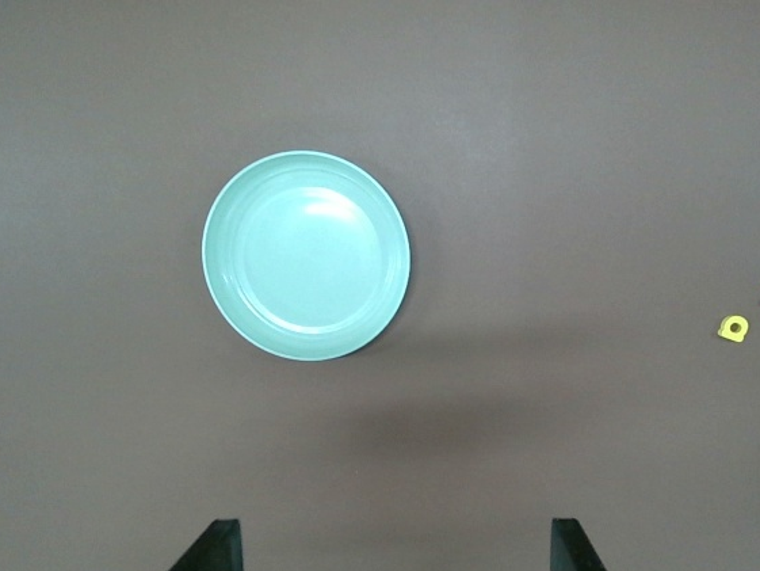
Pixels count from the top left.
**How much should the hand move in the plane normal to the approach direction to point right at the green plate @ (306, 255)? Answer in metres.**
0.112 meters left, 0.105 meters up

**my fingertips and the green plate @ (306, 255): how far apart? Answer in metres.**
about 0.393 meters

